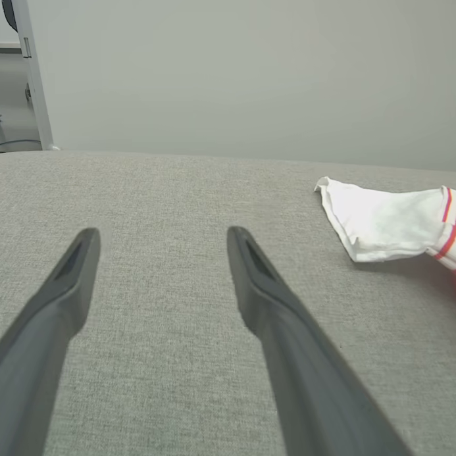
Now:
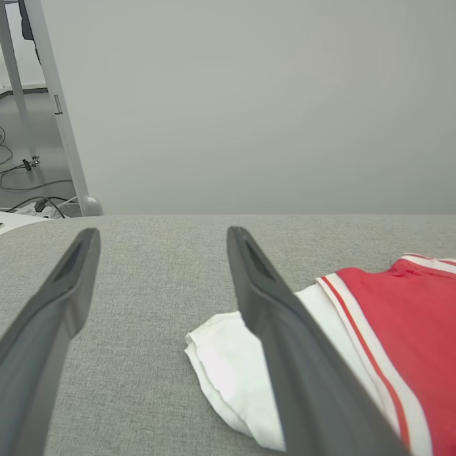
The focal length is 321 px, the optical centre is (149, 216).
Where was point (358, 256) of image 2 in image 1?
[279, 182]
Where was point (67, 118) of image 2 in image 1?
[36, 64]
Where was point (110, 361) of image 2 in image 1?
[69, 240]
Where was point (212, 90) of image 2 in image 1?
[175, 48]
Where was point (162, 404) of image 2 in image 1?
[110, 265]
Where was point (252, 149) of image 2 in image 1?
[207, 108]
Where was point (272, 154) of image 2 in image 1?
[225, 114]
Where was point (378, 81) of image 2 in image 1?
[318, 53]
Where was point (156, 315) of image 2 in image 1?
[110, 213]
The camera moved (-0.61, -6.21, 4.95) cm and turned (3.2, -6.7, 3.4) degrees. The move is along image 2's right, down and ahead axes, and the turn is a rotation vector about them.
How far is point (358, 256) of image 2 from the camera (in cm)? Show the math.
In image 1: (279, 182)
Lens distortion: small
Without the rotation = (279, 182) rotated by (-3.2, 6.7, -3.4) degrees = (322, 189)
Shift in y = 189 - 256 = -67 px
Pixels from centre = 189 - 216 = -27 px
Depth = (focal length * move down - pixels from centre * move ahead) / shift = (321 * (-6.21) - (-27) * 4.95) / (-67) = (-1993.41 - (-133.65)) / (-67) = -1859.76 / (-67) = 27.8 cm
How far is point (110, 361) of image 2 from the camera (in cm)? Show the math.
In image 1: (69, 240)
Lens distortion: small
Without the rotation = (69, 240) rotated by (-3.2, 6.7, -3.4) degrees = (110, 261)
Shift in y = 261 - 361 = -100 px
Pixels from centre = 261 - 216 = 45 px
Depth = (focal length * move down - pixels from centre * move ahead) / shift = (321 * (-6.21) - 45 * 4.95) / (-100) = (-1993.41 - 222.75) / (-100) = -2216.16 / (-100) = 22.2 cm
